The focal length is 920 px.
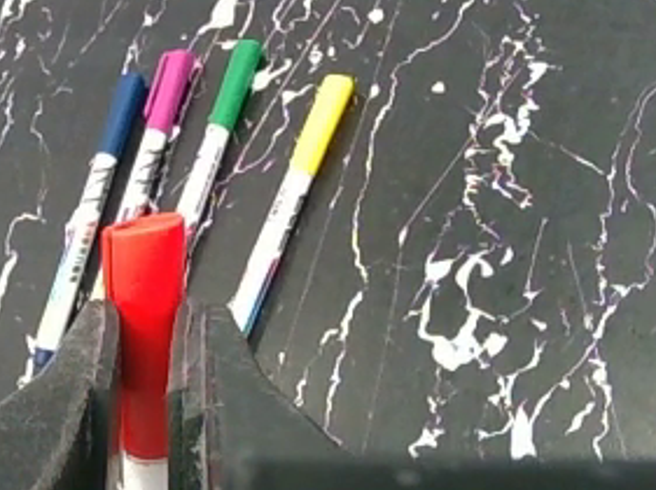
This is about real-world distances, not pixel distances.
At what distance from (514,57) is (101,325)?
0.26m

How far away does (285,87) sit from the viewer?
39.0 centimetres

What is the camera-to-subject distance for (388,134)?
359 mm

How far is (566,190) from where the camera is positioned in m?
0.32

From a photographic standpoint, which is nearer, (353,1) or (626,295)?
(626,295)

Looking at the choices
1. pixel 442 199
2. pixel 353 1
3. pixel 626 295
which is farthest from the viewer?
pixel 353 1

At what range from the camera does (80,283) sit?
39.9cm

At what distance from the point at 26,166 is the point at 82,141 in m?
0.04

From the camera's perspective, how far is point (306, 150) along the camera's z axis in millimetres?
362

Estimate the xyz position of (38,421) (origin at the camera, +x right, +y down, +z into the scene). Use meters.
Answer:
(-0.029, 0.018, 0.090)

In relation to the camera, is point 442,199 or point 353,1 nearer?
point 442,199

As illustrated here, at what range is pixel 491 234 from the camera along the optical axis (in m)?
0.33

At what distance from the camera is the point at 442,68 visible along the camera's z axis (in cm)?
35.9

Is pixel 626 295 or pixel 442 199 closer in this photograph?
pixel 626 295

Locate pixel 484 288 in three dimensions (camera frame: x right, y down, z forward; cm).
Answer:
(5.2, 1.4, 32.1)

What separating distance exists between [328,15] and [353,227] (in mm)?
102

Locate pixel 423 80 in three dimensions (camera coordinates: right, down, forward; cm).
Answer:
(3.6, -6.4, 36.1)

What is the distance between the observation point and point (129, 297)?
0.454 ft

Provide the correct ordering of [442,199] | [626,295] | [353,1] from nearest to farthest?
[626,295] → [442,199] → [353,1]

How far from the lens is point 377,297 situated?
13.24 inches

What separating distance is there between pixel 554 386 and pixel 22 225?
0.26 m

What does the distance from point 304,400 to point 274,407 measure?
0.786 ft

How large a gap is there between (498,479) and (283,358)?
1.020 feet
